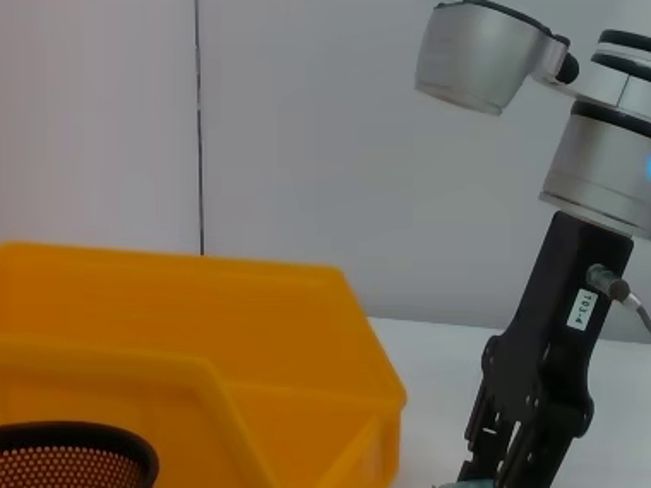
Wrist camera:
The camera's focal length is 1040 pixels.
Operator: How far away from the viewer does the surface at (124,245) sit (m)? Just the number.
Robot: 0.765
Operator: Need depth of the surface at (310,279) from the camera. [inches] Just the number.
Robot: 19.3
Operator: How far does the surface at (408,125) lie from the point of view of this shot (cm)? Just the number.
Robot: 81.3
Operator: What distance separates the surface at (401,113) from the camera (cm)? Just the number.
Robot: 81.2
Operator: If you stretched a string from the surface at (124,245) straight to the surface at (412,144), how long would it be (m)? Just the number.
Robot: 0.231
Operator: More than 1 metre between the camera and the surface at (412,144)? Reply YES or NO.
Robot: NO.
